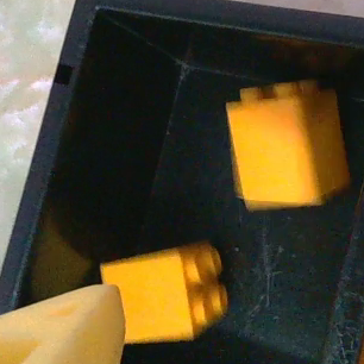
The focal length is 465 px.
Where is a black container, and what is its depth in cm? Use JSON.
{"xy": [51, 180], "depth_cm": 16.0}
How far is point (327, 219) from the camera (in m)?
0.20
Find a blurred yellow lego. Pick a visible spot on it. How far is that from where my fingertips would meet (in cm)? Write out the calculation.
Where the fingertips would meet: pixel (252, 302), depth ≈ 9.3 cm
Blurred yellow lego: pixel (287, 146), depth ≈ 17.2 cm
Forward = object depth - fingertip depth = 17.2 - 9.3 = 7.9 cm
Right of the fingertips ≈ 1.4 cm
Down from the fingertips ≈ -2.7 cm
Distance = √(forward² + right² + down²) = √(7.9² + 1.4² + (-2.7)²) = 8.5 cm
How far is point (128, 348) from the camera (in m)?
0.22
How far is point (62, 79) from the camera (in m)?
0.16
